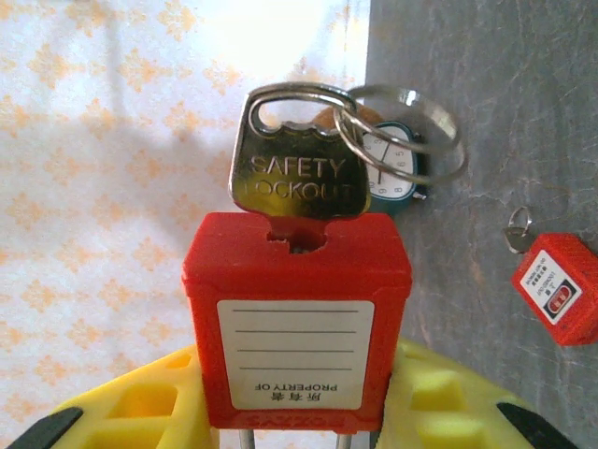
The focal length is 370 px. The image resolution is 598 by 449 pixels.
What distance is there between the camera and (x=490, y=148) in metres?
0.269

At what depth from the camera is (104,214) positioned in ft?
1.911

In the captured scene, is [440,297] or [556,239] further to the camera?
[440,297]

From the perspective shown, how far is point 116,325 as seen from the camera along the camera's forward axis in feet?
2.070

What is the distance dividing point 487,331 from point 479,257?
0.055m

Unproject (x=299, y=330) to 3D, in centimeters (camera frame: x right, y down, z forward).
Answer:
(0.1, 1.8, 6.4)

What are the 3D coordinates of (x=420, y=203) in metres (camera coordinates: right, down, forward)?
(0.132, -0.023, 0.382)

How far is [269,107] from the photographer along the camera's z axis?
570mm

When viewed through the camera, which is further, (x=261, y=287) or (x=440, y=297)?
(x=440, y=297)

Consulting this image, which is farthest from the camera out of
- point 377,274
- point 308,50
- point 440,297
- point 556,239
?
point 308,50

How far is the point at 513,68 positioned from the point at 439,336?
231mm

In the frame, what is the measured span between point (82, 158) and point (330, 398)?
603 millimetres

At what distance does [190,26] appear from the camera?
20.87 inches

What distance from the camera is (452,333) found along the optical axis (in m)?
0.320

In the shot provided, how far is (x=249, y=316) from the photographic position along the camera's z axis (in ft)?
0.207

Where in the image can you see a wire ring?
(402, 131)

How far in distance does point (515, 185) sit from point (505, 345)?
0.110 metres

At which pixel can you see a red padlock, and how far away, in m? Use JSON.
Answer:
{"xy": [297, 281], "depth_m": 0.060}

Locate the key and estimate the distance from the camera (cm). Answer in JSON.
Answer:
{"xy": [297, 182], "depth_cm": 5.9}

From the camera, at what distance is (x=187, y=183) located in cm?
58.6
